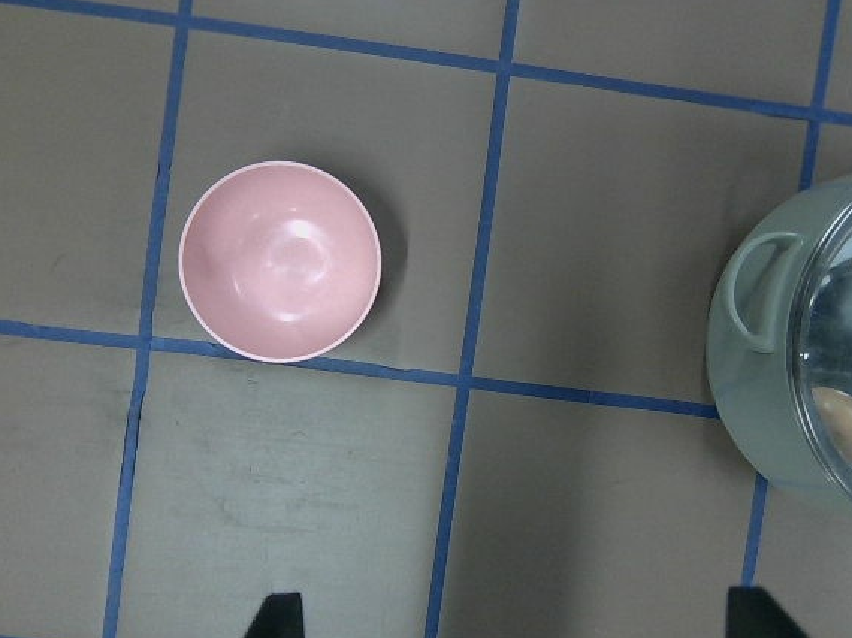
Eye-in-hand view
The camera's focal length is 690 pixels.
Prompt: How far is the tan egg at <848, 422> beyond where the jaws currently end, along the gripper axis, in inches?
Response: 13.2 in

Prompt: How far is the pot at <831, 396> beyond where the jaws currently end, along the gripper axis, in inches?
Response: 13.4 in

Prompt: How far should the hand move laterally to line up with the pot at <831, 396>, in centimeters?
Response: Right: 26.0 cm

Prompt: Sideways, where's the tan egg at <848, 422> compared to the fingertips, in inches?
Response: Right: 10.6 in

